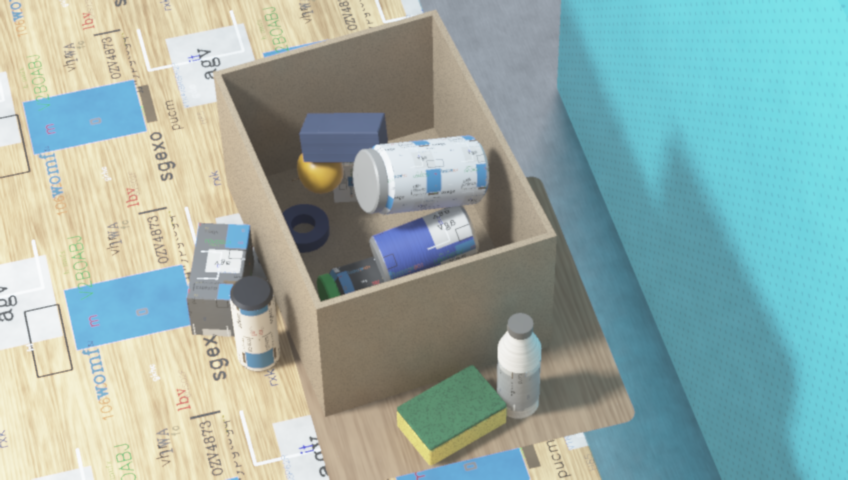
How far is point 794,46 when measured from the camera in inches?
110.28

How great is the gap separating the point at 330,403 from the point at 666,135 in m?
0.912

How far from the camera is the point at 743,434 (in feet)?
11.152

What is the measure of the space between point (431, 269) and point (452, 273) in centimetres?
2.7

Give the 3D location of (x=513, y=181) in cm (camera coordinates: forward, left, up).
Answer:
(276.6, -10.9, 7.1)

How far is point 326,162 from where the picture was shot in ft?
9.468

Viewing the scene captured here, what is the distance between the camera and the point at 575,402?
9.181 ft

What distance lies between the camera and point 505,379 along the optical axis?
2.731 meters

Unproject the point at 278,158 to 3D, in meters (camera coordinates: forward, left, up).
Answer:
(3.011, 0.193, 0.108)

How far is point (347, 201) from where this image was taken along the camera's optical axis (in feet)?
9.838

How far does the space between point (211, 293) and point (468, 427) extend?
0.364 m

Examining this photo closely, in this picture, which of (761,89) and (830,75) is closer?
(830,75)

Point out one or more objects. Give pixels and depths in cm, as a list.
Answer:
- can [255,323]: 275.2 cm

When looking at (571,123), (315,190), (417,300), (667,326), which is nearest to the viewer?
(417,300)

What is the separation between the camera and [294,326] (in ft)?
9.239

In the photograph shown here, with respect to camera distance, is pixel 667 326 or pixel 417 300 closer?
pixel 417 300

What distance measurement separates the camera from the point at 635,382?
12.124 ft

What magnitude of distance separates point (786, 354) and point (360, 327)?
715mm
